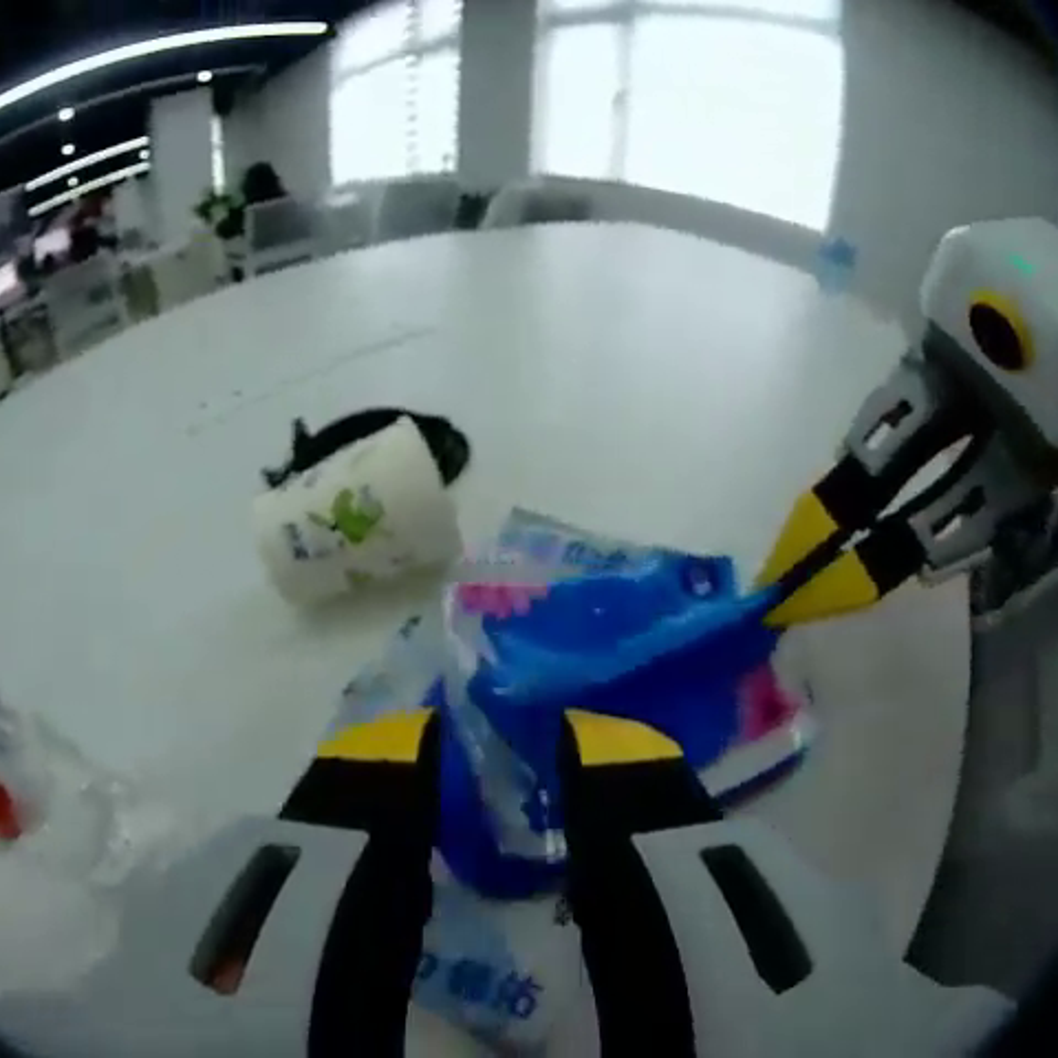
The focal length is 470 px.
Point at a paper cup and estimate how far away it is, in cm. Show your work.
Location: (366, 516)
Edges: (324, 464), (382, 579)
Size in pixels = √((382 − 324)² + (579 − 464)²) = 129 px
Physical size ≈ 5.5 cm
Depth = focal length × physical size / size in pixels = 470 × 5.5 / 129 = 20.0 cm
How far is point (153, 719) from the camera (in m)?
0.155
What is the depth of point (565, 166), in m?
2.188
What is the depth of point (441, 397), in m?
0.365
